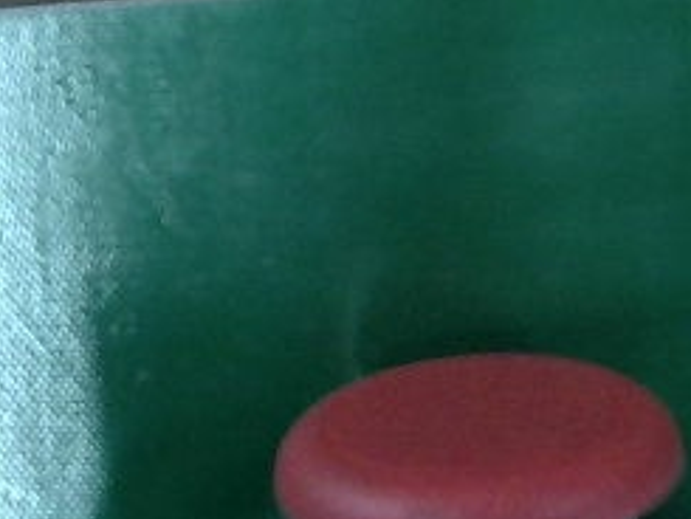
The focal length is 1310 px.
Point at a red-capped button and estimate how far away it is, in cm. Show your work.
Position in the image: (461, 466)
Edges: (277, 468), (681, 468)
Apparent size = 681 − 277 = 404 px
Physical size ≈ 4.1 cm
Distance from the camera = focal length × physical size ÷ apparent size = 1310 × 4.1 ÷ 404 = 13.3 cm
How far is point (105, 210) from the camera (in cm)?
15.0
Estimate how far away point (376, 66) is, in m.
0.145
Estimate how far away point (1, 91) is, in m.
0.149
